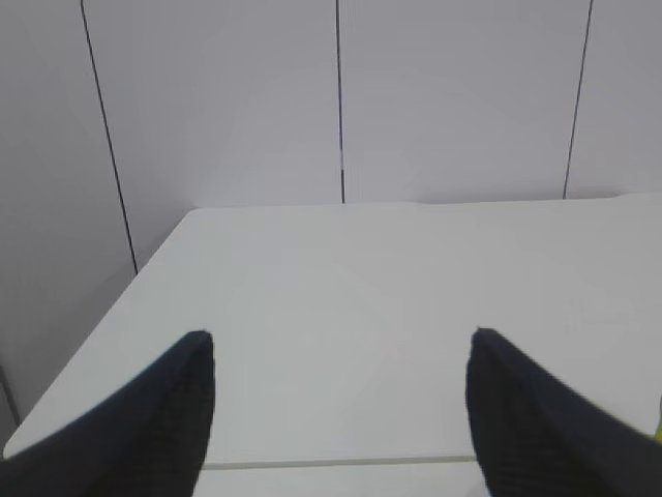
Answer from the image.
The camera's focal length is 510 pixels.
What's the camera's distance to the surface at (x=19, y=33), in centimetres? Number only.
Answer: 78.0
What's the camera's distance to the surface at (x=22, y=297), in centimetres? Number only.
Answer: 96.8
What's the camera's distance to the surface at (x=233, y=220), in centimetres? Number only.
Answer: 84.9
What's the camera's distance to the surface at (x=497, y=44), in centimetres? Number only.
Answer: 80.2
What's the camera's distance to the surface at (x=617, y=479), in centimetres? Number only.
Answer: 6.2
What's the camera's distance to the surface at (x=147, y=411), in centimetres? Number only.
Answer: 8.4
